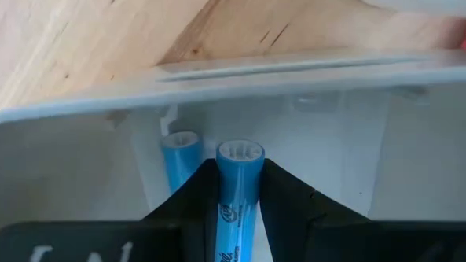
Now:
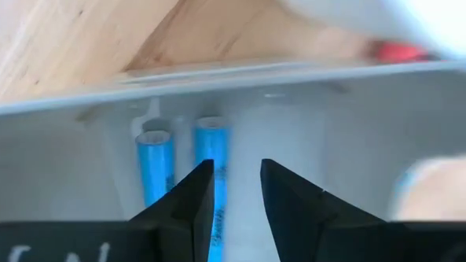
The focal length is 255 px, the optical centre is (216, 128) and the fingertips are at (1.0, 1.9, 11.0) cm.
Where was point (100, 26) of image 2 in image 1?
[134, 14]
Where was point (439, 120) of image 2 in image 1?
out of view
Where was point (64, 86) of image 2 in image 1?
[93, 81]
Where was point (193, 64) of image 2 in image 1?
[235, 59]
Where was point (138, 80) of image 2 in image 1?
[172, 76]
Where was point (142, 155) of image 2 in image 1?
[170, 159]
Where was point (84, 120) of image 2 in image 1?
[112, 120]
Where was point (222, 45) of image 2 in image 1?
[269, 36]
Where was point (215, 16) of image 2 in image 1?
[264, 1]
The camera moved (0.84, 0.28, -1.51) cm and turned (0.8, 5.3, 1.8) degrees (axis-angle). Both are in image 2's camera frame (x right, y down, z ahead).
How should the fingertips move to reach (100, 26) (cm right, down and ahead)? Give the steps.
Same point in image 1: (134, 14)
Lens distortion: small
With the camera's turn undone = (134, 14) rotated by (-0.8, -5.3, -1.8) degrees = (104, 17)
Disparity in y = 17 - 26 = -9 px, too small to triangulate
Depth by eye ~ 12.0 cm
Right of the camera = (x - centre x) * depth / focal length = (100 - 216) * 12.0 / 255 = -5.5 cm
Down from the camera = (y - centre y) * depth / focal length = (26 - 128) * 12.0 / 255 = -4.8 cm
Offset = (right, down, depth) - fingertips = (-5.5, -4.8, 12.0) - (1.0, 1.9, 11.0) = (-6.5, -6.7, 1.0) cm
If I closed now, would that point be between the fingertips? no
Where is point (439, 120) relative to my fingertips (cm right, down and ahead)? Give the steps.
Same point in image 1: out of view, so can't triangulate
Depth by eye ~ 15.0 cm
Right of the camera ~ 13.3 cm
Down from the camera ~ -0.5 cm
Offset = (right, down, depth) - fingertips = (13.3, -0.5, 15.0) - (1.0, 1.9, 11.0) = (12.3, -2.4, 4.0) cm
If I closed now, would that point be between the fingertips? no
